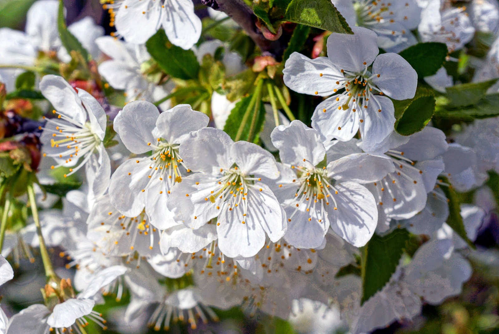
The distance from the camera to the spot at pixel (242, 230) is 14.6 centimeters.
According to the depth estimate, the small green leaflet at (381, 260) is 16.0 centimeters from the camera.
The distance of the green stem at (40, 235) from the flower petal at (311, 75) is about 7.6 centimeters.
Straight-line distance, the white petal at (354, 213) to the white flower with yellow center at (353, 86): 2.8 centimeters.
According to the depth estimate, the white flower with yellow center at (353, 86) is 14.9 centimeters from the camera.
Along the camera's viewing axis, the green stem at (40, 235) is 16.2 centimeters out.
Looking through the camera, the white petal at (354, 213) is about 14.8 centimeters away.
